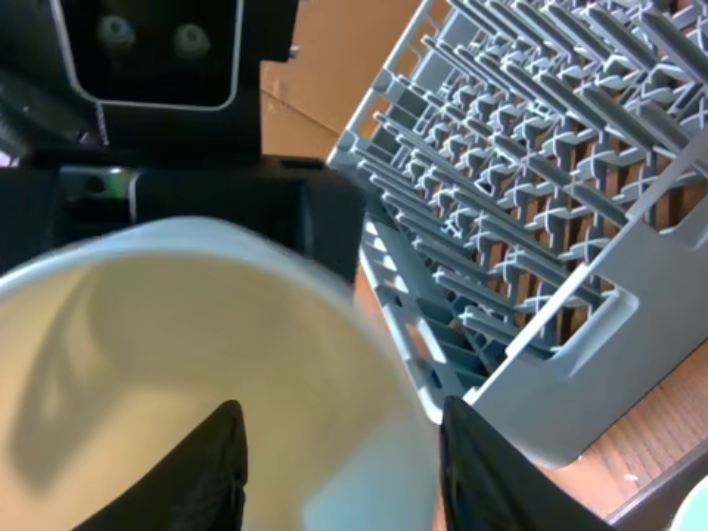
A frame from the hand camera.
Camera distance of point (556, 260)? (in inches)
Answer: 15.2 inches
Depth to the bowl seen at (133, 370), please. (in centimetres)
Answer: 11.6 centimetres
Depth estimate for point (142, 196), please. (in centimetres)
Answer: 12.6 centimetres
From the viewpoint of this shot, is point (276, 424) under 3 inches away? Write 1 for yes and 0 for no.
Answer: 0
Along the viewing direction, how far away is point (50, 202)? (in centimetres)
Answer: 11.8 centimetres
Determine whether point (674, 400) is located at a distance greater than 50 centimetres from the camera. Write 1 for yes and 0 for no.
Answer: 0
